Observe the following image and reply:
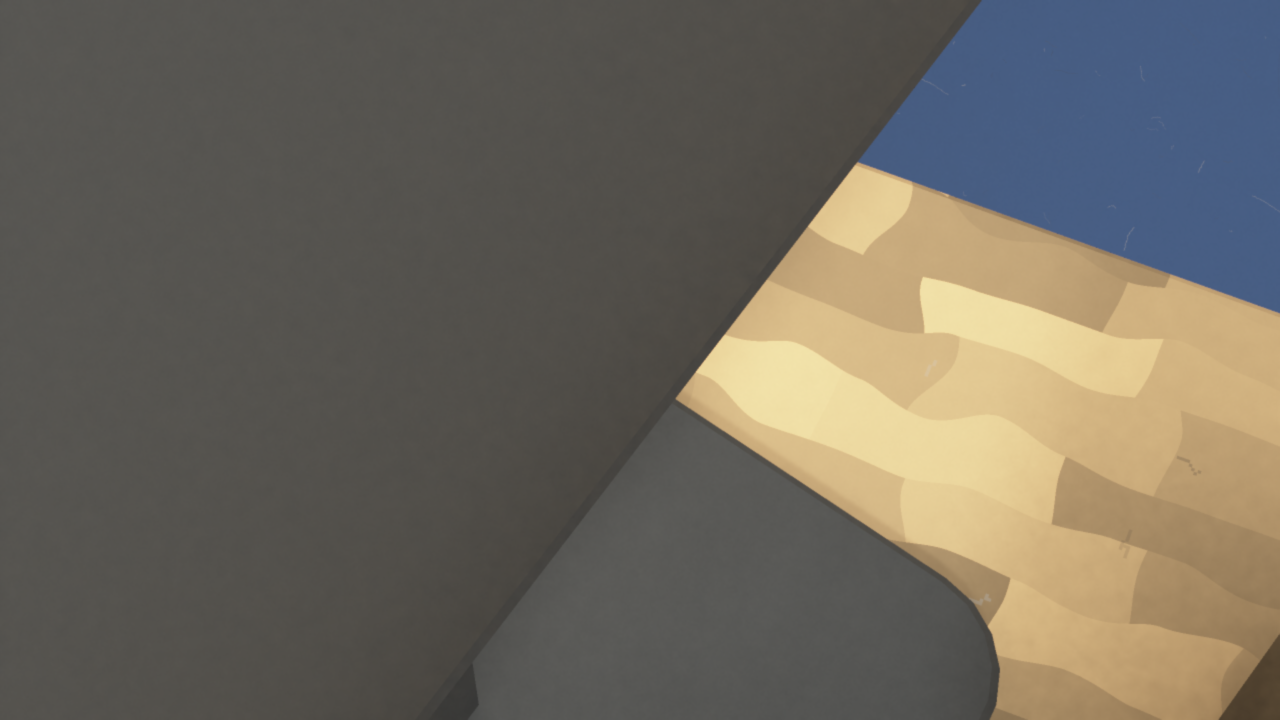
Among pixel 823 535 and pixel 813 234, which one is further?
pixel 813 234

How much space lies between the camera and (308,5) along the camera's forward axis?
0.289 meters

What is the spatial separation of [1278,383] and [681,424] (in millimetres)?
137

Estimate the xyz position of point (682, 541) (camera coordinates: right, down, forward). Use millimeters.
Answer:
(9, 40, 613)

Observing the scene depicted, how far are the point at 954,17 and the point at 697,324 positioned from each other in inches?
3.61

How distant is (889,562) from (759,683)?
1.56 inches

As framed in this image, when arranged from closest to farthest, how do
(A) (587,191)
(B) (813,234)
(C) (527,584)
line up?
(A) (587,191)
(C) (527,584)
(B) (813,234)

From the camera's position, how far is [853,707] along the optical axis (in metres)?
0.599

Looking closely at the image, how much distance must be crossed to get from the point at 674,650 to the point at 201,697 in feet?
0.731

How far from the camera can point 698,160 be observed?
0.458 m

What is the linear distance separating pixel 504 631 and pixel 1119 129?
843mm

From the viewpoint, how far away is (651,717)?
598 millimetres

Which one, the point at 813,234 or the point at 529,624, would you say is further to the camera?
the point at 813,234

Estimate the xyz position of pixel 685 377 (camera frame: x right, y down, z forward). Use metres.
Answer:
(0.009, 0.003, 0.544)

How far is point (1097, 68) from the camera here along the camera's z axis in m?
1.399

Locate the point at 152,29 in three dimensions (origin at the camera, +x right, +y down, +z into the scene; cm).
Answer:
(-4.5, -3.1, 26.2)

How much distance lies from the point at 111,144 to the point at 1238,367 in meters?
0.418

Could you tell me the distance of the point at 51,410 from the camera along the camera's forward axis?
0.956 ft

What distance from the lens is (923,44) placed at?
556 millimetres

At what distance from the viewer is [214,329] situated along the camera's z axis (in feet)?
1.042

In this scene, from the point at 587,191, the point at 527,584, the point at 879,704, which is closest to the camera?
the point at 587,191

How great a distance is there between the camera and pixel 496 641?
1.981 ft

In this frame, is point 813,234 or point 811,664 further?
point 813,234
